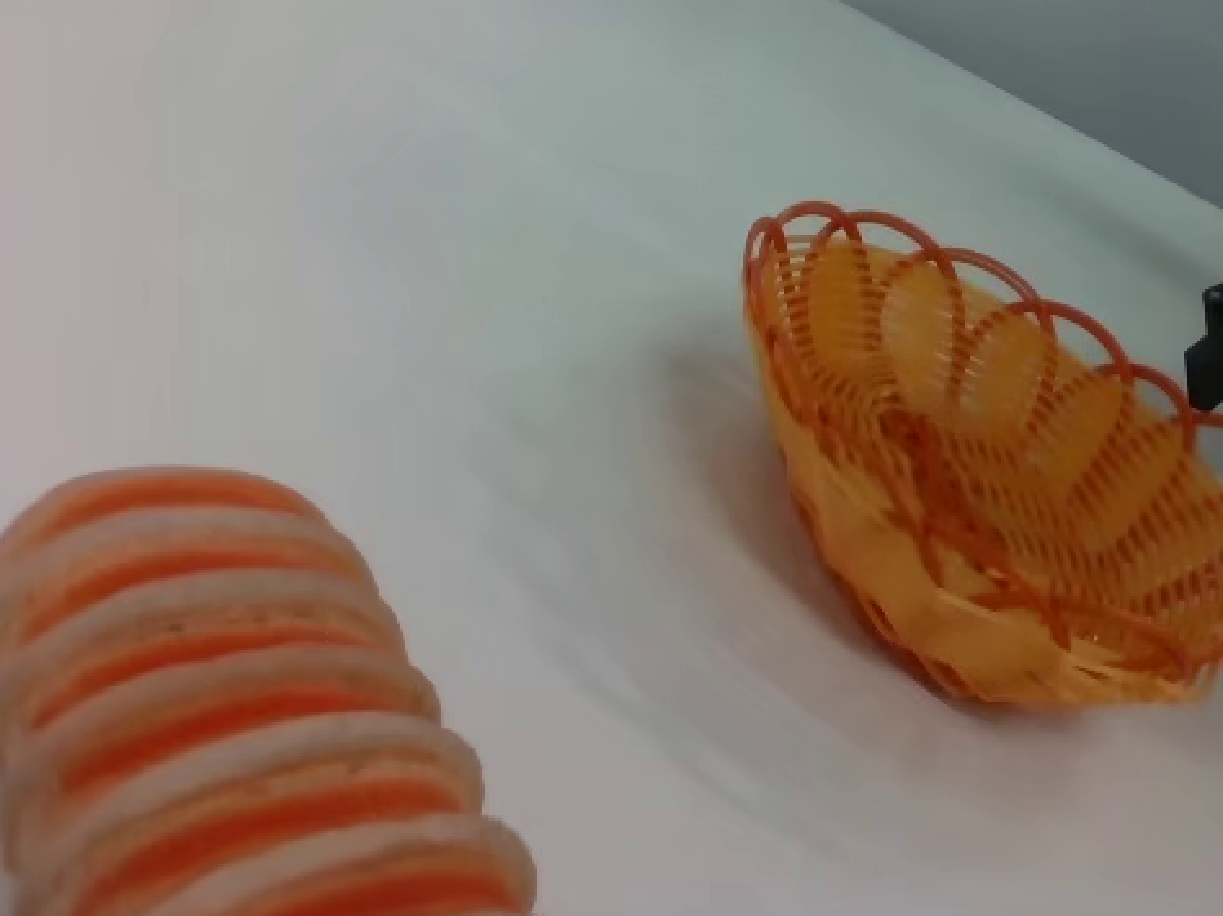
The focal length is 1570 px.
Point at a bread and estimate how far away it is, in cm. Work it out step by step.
Position in the image: (277, 785)
Opposite edges: (215, 746), (250, 854)
Span in the image = sqrt((250 - 215)**2 + (854 - 746)**2) = 114 px
Real span ~ 1.4 cm
Depth = focal length * real span / span in the image = 1570 * 1.4 / 114 = 19.3 cm
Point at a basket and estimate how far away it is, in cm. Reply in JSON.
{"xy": [1010, 501], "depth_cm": 42.2}
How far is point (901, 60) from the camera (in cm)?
84.6
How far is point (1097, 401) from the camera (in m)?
0.431
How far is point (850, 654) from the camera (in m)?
0.348
